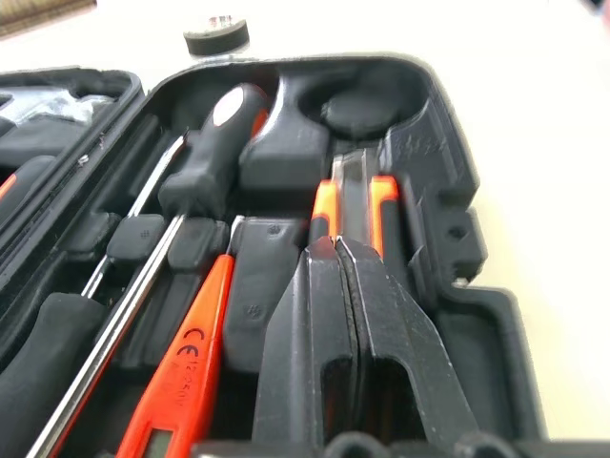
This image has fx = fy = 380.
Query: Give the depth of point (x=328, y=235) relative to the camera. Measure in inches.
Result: Close to 4.4 in.
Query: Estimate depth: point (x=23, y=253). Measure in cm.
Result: 11.7 cm.
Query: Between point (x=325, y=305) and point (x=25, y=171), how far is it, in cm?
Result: Estimated: 14.9 cm.
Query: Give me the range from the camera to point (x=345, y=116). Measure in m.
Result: Looks like 0.170 m.
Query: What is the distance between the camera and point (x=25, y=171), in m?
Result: Around 0.149 m.
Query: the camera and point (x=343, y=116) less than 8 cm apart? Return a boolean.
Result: false
